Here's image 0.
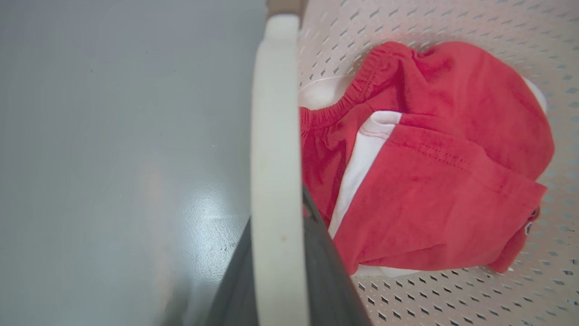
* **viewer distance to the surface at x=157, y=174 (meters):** 0.217
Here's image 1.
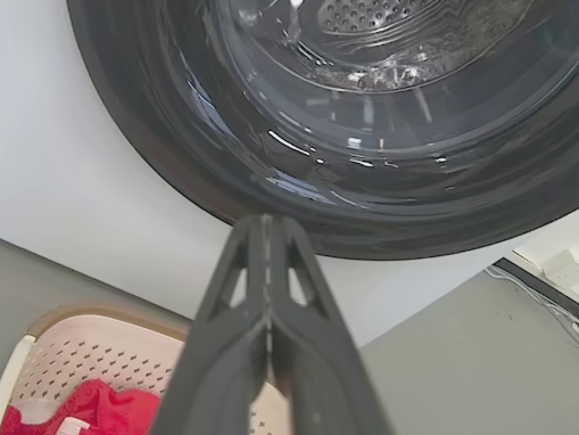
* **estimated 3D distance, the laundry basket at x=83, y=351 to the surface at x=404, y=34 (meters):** 0.382
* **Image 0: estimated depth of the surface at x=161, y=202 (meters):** 0.216
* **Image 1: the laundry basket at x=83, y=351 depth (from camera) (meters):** 0.482
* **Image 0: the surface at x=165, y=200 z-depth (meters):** 0.217
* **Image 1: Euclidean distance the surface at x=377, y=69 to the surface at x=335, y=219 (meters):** 0.137
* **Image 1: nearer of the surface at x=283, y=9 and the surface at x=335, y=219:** surface at x=283, y=9
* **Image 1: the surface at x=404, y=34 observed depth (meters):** 0.454
